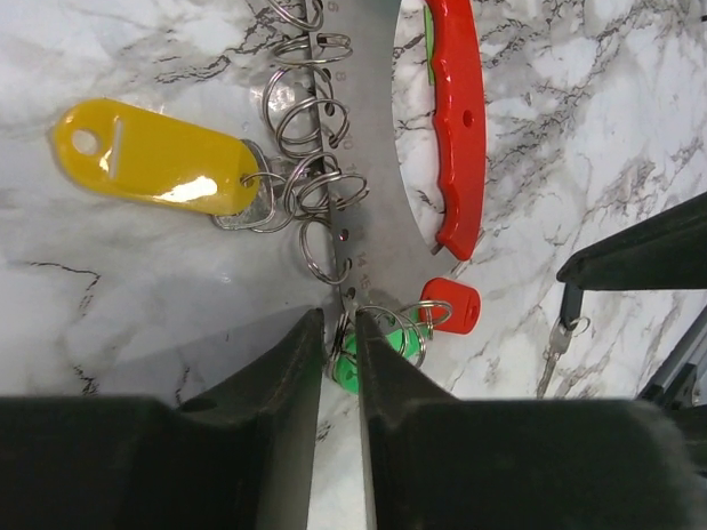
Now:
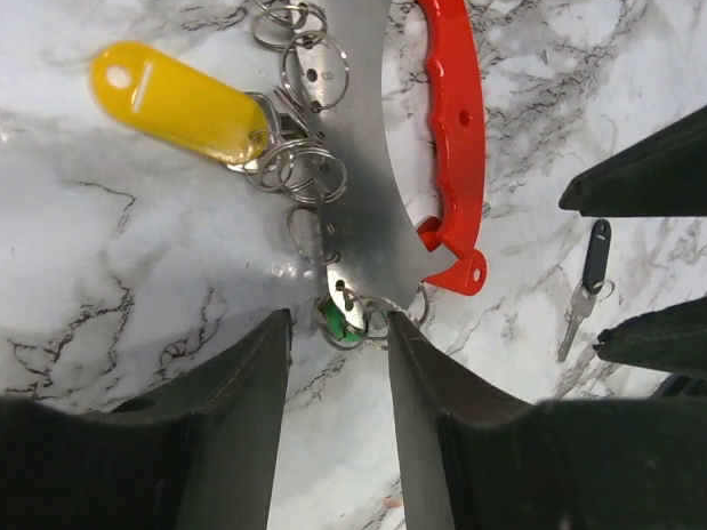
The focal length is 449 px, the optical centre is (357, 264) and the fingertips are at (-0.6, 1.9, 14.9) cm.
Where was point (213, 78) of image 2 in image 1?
[195, 125]
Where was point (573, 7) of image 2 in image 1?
[555, 49]
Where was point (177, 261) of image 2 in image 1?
[150, 340]
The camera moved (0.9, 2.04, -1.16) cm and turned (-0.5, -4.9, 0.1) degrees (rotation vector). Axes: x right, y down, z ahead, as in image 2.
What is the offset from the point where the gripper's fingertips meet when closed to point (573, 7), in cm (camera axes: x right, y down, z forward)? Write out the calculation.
In image 1: (555, 49)
Lens distortion: small
With the camera's turn undone = (555, 49) rotated by (0.5, 4.9, -0.1) degrees = (603, 34)
Disparity in x = 603 - 573 = 30 px
Pixels from centre = 603 - 357 = 246 px
Depth = (focal length * move right - pixels from centre * move ahead) / disparity = (449 * 0.9 - 246 * (-1.16)) / 30 = (404.1 - (-285.36)) / 30 = 689.46 / 30 = 23.0 cm
Right of the camera: about 11.3 cm
Down from the camera: about -13.4 cm
From the fingertips = (right, down, depth) - fingertips = (11.3, -13.4, 23.0) - (-0.6, 1.9, 14.9) = (11.9, -15.3, 8.1) cm
Between the fingers? no
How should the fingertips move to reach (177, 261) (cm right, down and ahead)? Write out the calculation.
In image 1: (150, 340)
Lens distortion: small
With the camera's turn undone = (150, 340) rotated by (0.5, 4.9, -0.1) degrees = (195, 334)
Disparity in y = 334 - 261 = 73 px
Pixels from centre = 334 - 264 = 70 px
Depth = (focal length * move down - pixels from centre * move ahead) / disparity = (449 * 2.04 - 70 * (-1.16)) / 73 = (915.96 - (-81.2)) / 73 = 997.16 / 73 = 13.7 cm
Right of the camera = (x - centre x) * depth / focal length = (177 - 357) * 13.7 / 449 = -5.5 cm
Down from the camera = (y - centre y) * depth / focal length = (261 - 264) * 13.7 / 449 = -0.1 cm
From the fingertips = (right, down, depth) - fingertips = (-5.5, -0.1, 13.7) - (-0.6, 1.9, 14.9) = (-4.9, -2.0, -1.2) cm
Between the fingers? no
